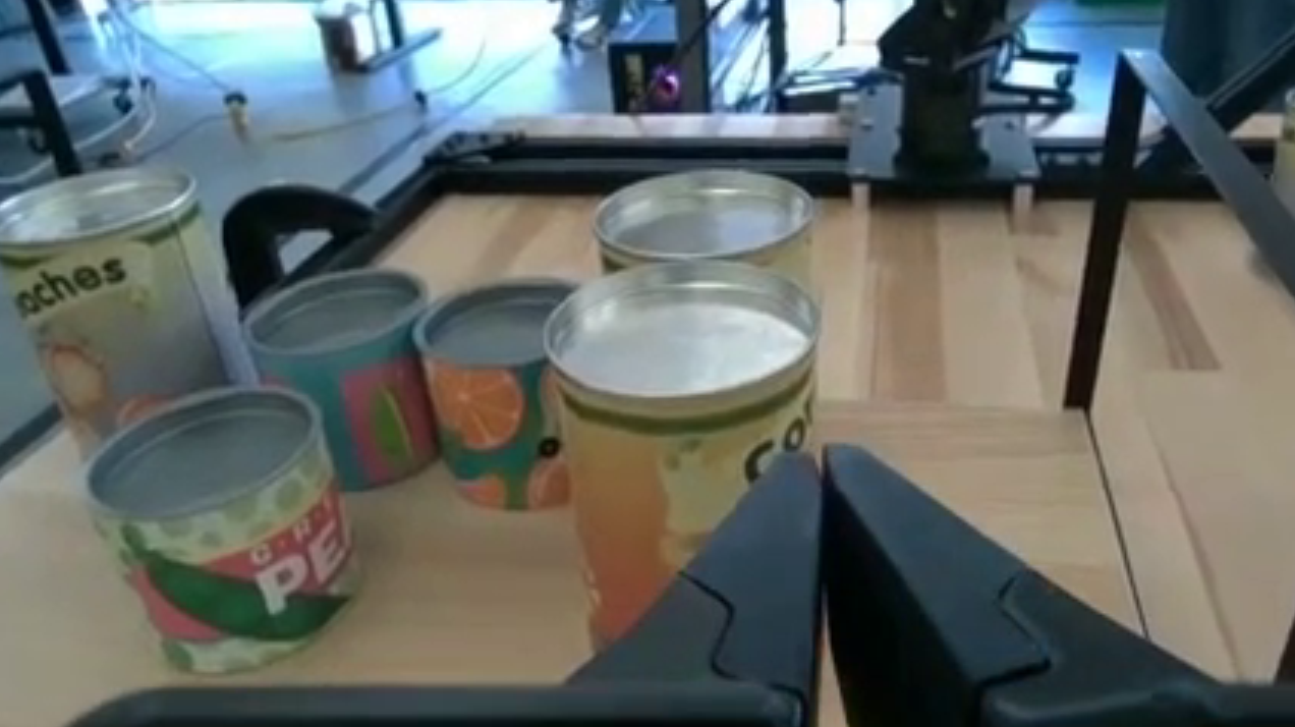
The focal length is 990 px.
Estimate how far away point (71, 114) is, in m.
3.421
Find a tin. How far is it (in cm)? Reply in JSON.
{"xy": [212, 490], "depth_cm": 27.4}
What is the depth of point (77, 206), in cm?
34.1
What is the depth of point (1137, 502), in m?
0.393
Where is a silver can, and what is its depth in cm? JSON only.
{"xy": [96, 242], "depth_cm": 31.9}
